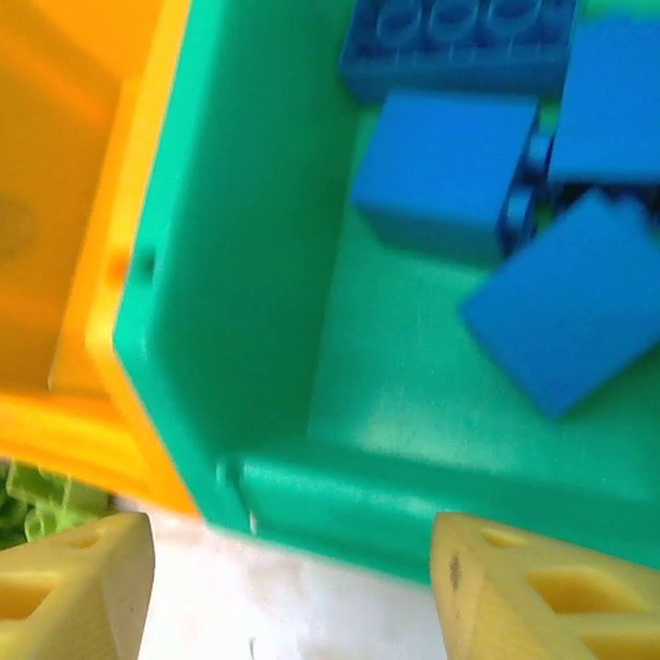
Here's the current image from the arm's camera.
Starting a slow upward pan at the bottom of the picture, which would a viewer see before the other: the blue lego located at (593, 294) or the blue brick located at (440, 189)? -> the blue lego
If the blue lego located at (593, 294) shifted slightly left in the frame, would the horizontal distance between the blue lego located at (593, 294) and the blue brick located at (440, 189) shrink? -> yes
If a printer prints this photo starting from its bottom edge, which of the blue brick located at (440, 189) or the blue lego located at (593, 294) gets printed first? -> the blue lego
Relative to the blue lego located at (593, 294), does the gripper go away from or toward it when sliding slightly left in the camera's view? -> away from
To tow the blue brick located at (440, 189) toward the nearer side edge of the picture, do you pull it left? -> no
